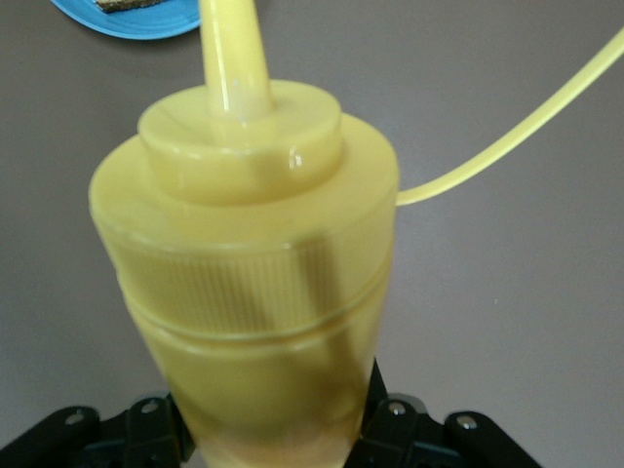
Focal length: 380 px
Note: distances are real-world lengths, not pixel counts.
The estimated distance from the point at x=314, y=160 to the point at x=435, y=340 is thirty-one centimetres.
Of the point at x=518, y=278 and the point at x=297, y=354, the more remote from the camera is the point at x=518, y=278.
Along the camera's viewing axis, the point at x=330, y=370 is eight centimetres out.
